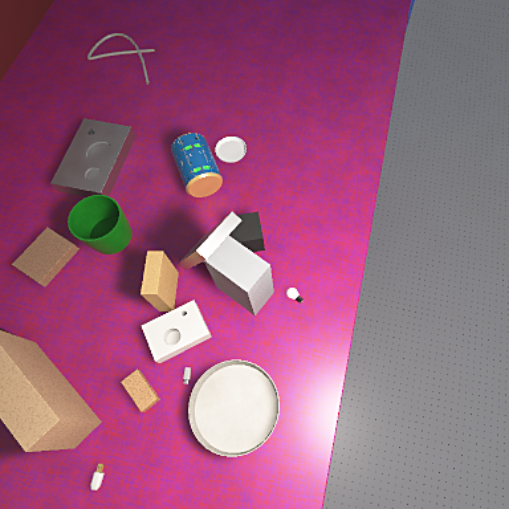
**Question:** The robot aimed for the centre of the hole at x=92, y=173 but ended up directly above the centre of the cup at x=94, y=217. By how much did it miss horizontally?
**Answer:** roughly 13.2cm

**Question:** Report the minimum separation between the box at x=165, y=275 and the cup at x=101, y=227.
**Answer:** roughly 9.0cm

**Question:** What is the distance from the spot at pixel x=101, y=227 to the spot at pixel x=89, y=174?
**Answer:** roughly 11.9cm

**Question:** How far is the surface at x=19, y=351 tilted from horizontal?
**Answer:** roughly 90°

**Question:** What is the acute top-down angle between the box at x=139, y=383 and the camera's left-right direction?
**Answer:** roughly 51°

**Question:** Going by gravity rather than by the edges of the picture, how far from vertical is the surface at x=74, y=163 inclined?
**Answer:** roughly 90°

